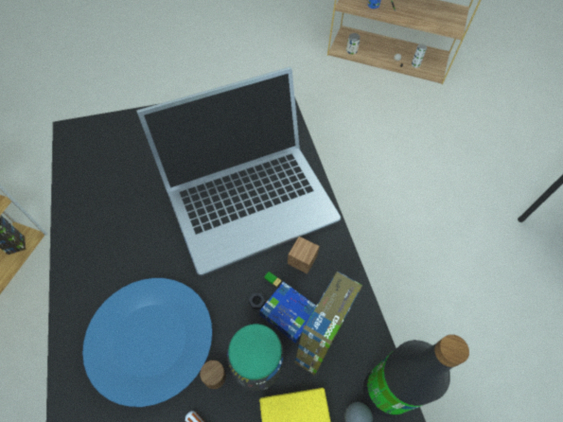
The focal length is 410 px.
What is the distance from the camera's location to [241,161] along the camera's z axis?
0.90 meters

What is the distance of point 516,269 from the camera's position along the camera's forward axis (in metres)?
1.84

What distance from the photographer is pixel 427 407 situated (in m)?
1.54

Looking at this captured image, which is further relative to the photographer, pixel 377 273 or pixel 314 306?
pixel 377 273

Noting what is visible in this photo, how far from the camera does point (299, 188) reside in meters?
0.88

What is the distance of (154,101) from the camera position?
2.33 m

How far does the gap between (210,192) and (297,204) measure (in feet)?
0.61

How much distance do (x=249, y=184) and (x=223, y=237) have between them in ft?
0.45

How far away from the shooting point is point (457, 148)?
7.220ft

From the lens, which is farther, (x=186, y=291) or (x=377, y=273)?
(x=377, y=273)

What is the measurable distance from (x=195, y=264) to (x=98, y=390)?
25.8cm

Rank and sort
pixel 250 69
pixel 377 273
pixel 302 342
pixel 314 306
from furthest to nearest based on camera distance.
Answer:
pixel 250 69
pixel 377 273
pixel 314 306
pixel 302 342

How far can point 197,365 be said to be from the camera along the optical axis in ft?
2.25

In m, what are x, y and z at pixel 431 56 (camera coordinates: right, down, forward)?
(0.937, -0.964, 2.566)

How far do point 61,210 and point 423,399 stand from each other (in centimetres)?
75.6

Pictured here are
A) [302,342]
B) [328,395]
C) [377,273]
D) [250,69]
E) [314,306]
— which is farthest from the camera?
[250,69]

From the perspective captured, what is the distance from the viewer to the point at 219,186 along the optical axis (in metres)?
0.88

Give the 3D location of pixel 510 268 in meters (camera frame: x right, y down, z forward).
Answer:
(1.022, 0.256, 1.842)

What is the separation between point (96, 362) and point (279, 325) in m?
0.31

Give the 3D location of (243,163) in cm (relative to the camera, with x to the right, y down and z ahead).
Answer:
(-8.3, -10.5, 90.2)

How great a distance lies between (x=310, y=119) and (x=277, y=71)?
1502 mm

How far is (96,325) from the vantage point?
28.24 inches
